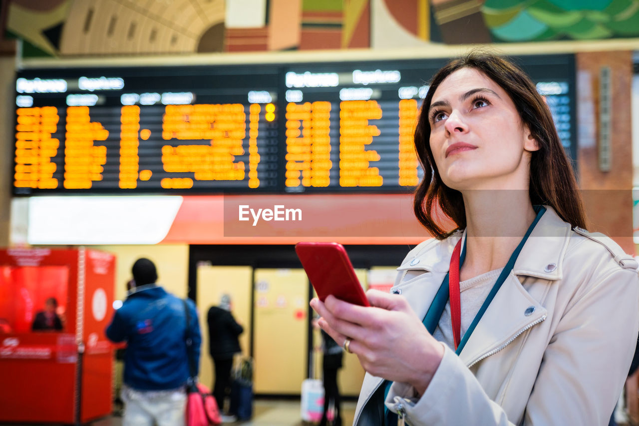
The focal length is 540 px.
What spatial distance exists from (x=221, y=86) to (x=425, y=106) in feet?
8.46

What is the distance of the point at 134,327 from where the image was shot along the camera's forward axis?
3.91 m

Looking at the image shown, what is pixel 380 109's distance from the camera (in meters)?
3.63

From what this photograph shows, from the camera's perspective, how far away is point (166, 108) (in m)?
3.76

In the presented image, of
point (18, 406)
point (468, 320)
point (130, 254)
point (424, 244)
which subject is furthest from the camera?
point (130, 254)

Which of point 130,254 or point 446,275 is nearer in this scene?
point 446,275

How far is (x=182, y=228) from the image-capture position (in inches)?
166

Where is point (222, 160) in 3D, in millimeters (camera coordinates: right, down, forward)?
(-648, -355, 3639)

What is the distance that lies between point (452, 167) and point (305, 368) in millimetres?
8807

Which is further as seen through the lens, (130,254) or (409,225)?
(130,254)

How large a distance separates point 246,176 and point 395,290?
95.6 inches

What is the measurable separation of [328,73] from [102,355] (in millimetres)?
4842

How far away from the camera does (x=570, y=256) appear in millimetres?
1070

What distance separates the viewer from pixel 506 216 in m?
1.23

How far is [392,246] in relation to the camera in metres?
5.33

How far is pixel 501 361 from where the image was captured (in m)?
1.03

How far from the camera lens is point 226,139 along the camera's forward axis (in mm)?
3668

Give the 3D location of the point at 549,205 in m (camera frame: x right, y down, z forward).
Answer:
(0.52, -0.02, 1.22)

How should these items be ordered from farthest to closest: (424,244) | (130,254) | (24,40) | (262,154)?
(130,254) > (24,40) > (262,154) > (424,244)

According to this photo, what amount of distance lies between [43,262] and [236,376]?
2901 millimetres

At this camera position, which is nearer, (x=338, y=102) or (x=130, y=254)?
(x=338, y=102)

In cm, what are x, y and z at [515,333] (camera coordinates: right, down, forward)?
(37, 22, 101)

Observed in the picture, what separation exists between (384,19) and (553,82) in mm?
1356
